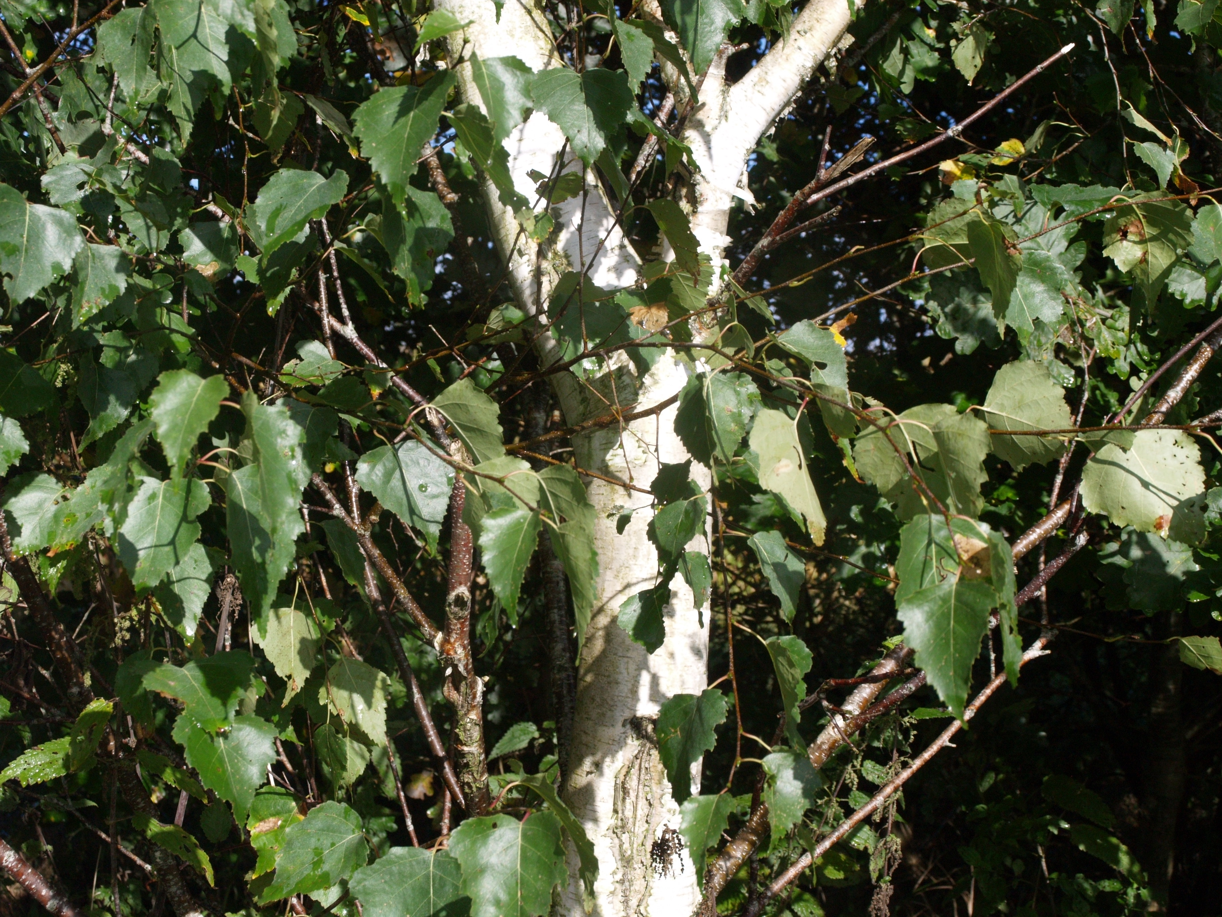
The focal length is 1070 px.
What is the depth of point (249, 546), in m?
0.36
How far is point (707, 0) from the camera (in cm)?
42.7
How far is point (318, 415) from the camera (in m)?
0.43
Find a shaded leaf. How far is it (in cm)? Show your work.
Location: (401, 128)
Opposite edges: (377, 173), (443, 72)
Size in the image = sqrt((443 - 377)**2 + (173 - 72)**2) = 121 px
Physical size ~ 4.0 cm
Depth = focal length * physical size / size in the image = 1070 * 4.0 / 121 = 35.4 cm
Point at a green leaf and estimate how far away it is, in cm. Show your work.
Location: (945, 599)
Opposite edges: (942, 516), (954, 714)
Size in the image = sqrt((954 - 942)**2 + (714 - 516)**2) = 198 px
Physical size ~ 6.2 cm
Depth = focal length * physical size / size in the image = 1070 * 6.2 / 198 = 33.5 cm
